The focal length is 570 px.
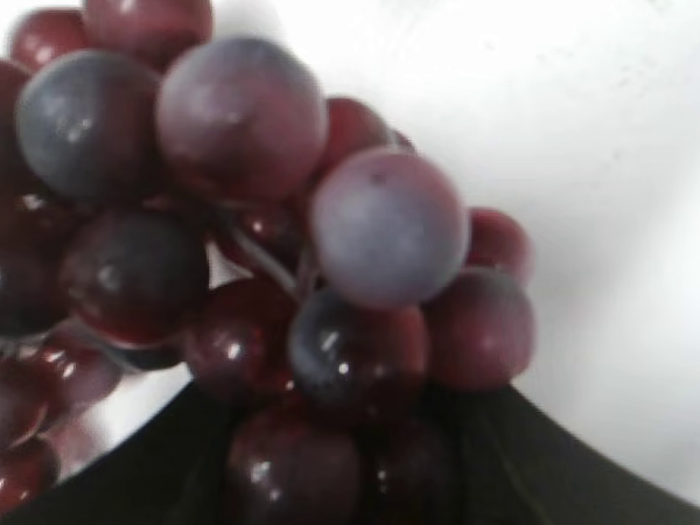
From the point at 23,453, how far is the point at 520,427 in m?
0.09

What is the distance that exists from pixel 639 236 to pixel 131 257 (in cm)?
8.7

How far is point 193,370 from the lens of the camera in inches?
3.21

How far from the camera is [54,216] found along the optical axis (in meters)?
0.07

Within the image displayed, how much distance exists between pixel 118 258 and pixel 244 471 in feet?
0.10

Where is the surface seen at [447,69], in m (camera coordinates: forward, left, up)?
(0.097, -0.017, 0.033)

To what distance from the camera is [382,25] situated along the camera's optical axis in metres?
0.10

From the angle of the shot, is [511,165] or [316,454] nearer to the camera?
[316,454]

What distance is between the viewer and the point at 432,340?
0.08 metres

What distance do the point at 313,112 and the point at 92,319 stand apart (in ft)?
0.12

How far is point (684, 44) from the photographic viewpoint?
0.303ft

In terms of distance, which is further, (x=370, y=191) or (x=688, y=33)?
(x=688, y=33)

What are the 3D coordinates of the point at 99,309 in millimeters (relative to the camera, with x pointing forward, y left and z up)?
(70, 31, -6)

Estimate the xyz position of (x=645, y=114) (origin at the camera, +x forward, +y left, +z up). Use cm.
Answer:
(9.7, -5.0, 2.5)

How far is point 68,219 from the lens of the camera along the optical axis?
76 millimetres

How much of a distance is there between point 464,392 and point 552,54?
5.7 cm

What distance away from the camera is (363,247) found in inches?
2.40

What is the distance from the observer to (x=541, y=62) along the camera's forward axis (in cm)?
9.5

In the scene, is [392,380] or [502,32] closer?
[392,380]

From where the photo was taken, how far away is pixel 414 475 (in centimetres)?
7.9

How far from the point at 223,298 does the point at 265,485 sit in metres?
0.03
